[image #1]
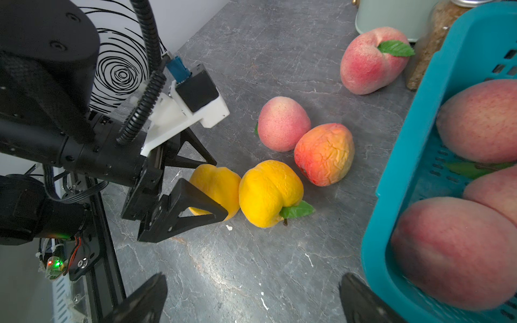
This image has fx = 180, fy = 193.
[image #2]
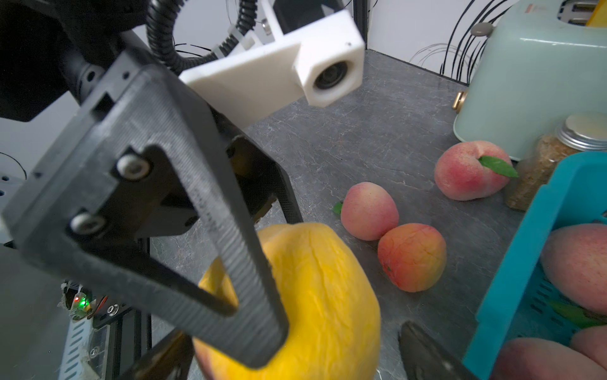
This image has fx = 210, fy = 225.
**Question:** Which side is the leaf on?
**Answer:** Right.

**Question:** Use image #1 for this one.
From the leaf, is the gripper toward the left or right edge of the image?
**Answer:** Left.

